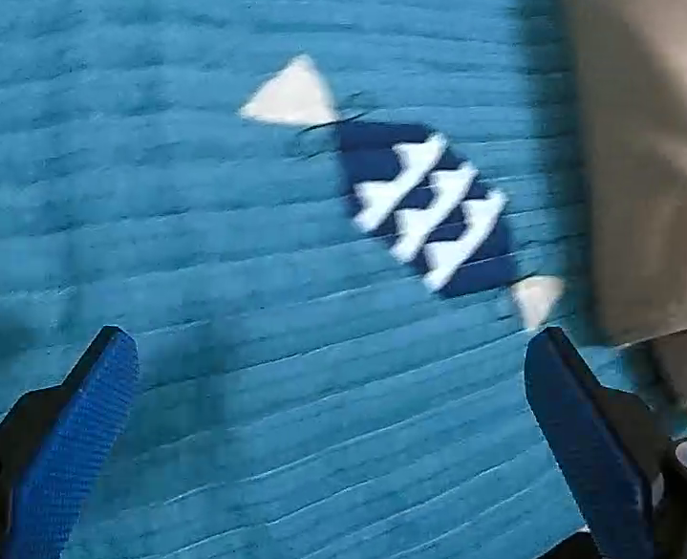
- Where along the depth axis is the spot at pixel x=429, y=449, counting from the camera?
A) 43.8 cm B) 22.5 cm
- B
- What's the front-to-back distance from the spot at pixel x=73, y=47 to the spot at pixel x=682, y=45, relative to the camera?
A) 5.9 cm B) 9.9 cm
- A
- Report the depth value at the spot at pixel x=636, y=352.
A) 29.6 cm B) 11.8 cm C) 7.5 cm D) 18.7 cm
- A
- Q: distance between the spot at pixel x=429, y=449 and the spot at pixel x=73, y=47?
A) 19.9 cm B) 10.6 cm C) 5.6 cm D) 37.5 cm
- A
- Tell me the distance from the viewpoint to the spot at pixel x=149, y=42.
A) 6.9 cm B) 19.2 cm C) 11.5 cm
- B
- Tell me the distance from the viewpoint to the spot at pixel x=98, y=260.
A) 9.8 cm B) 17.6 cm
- B
